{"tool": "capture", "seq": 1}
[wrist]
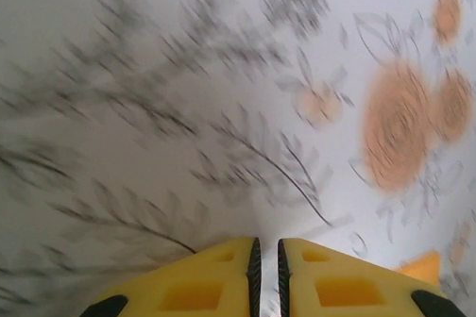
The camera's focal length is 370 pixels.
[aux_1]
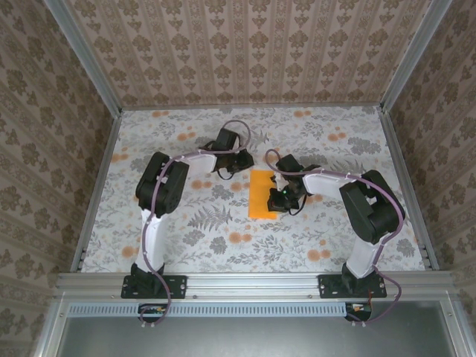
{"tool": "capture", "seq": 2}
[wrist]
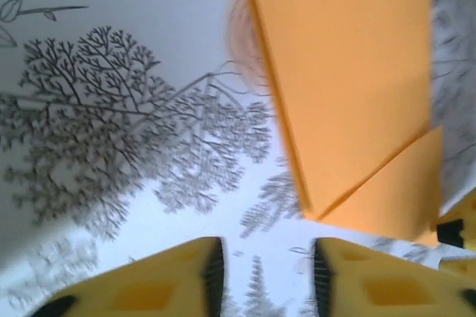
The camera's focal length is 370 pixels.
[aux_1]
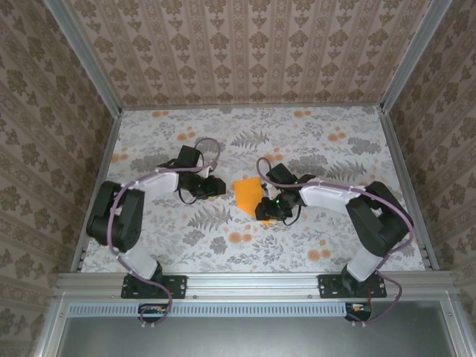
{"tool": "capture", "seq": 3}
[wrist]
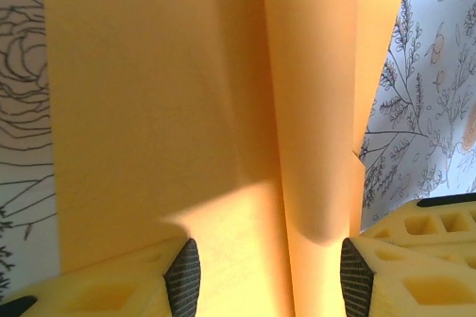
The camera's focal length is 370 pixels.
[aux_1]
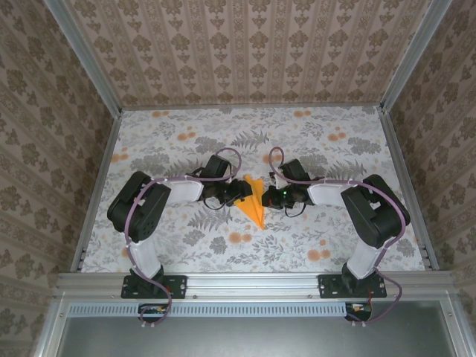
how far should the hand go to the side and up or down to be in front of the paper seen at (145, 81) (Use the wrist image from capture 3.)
Needs 1.0 inches to the left and 1.8 inches up to point at the paper seen at (145, 81).
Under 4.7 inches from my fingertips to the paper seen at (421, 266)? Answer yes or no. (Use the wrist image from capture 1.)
Yes
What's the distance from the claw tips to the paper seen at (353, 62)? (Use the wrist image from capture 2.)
Around 3.8 inches, I'd say.
